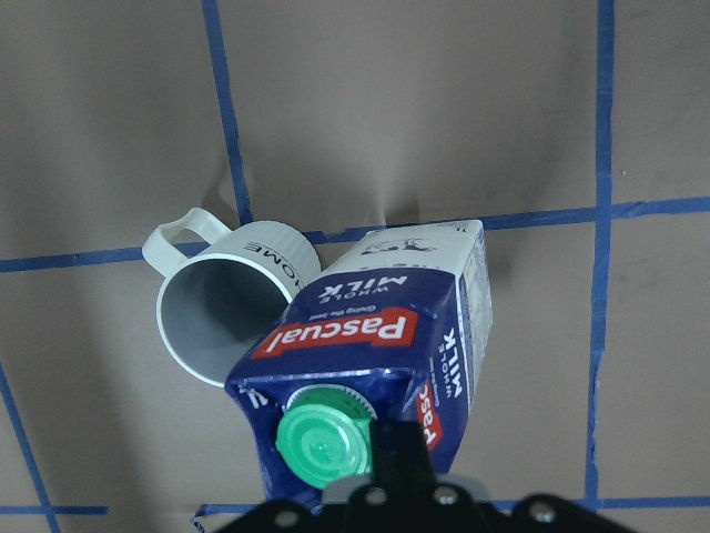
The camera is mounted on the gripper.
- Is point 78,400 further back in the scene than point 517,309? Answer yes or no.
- Yes
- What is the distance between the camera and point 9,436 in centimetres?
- 45.6 centimetres or so.
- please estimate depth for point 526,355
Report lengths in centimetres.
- I'd say 38.0 centimetres.
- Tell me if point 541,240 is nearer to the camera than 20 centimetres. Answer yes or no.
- No
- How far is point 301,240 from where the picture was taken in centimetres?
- Approximately 35.6 centimetres.
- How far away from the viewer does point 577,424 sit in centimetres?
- Roughly 39.4 centimetres from the viewpoint.
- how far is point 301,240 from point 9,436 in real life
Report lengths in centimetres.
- My estimate is 33.9 centimetres.
